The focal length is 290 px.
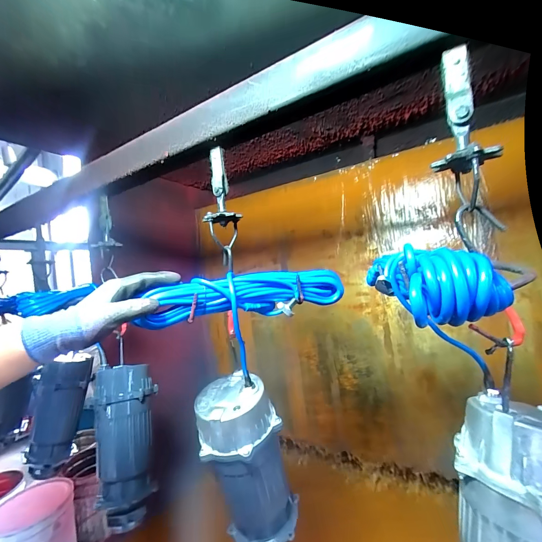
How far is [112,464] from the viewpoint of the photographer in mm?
721

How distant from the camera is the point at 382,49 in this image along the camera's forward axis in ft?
1.22

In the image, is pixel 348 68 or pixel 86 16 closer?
pixel 348 68

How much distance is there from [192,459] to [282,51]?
144.7 cm

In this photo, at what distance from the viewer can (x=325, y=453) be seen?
1.46 m

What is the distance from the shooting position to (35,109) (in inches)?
32.50

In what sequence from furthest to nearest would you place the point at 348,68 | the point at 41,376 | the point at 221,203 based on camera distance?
1. the point at 41,376
2. the point at 221,203
3. the point at 348,68

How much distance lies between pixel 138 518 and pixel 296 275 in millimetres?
733

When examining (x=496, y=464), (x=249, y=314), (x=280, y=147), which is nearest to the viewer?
(x=496, y=464)

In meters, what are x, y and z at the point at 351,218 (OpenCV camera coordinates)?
(0.332, -0.217, 1.222)

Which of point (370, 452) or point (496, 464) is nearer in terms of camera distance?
point (496, 464)

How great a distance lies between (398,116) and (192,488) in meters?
1.66

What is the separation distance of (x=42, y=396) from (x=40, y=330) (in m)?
0.75

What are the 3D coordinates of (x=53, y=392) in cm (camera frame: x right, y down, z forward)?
(-68.2, 37.9, 92.3)

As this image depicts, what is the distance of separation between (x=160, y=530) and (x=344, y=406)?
0.89 m

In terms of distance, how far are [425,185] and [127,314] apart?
1.10 m

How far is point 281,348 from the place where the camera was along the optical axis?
1.34m

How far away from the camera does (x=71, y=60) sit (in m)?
0.71

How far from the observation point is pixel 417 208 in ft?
3.70

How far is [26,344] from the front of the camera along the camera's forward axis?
14.41 inches

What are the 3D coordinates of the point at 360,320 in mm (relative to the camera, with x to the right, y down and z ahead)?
(368, 206, 1214)

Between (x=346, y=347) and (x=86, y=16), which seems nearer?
(x=86, y=16)

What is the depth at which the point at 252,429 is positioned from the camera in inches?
20.38
